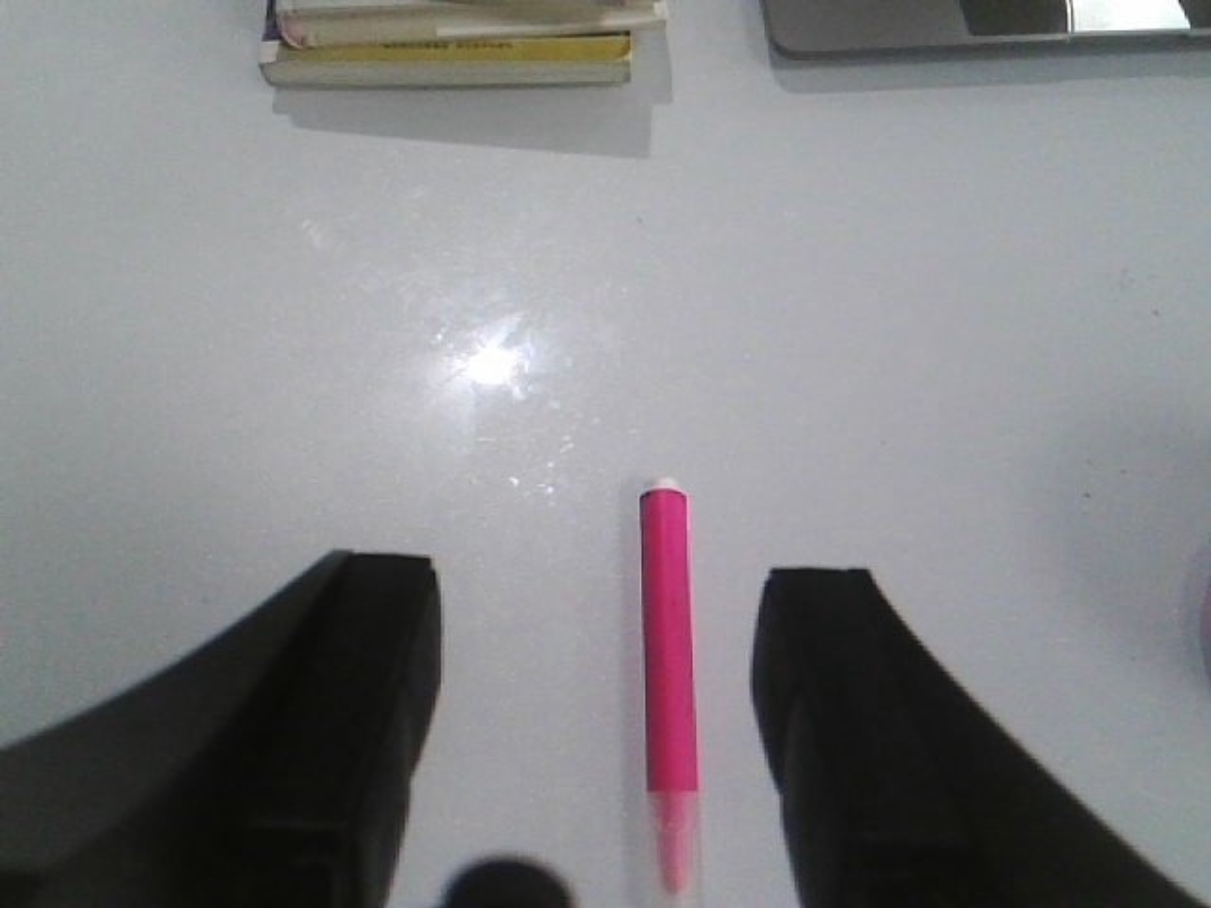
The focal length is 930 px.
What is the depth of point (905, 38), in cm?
40.0
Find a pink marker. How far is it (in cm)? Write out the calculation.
Pixel: (668, 644)
Edge pixels: (645, 691), (694, 689)
Span in the image = √((694 - 645)² + (691 - 689)²) = 49 px
Real span ≈ 1.5 cm
Distance from the camera = focal length × real span / span in the image = 930 × 1.5 / 49 = 28.5 cm
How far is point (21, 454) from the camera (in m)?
0.33
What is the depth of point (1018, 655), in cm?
30.1
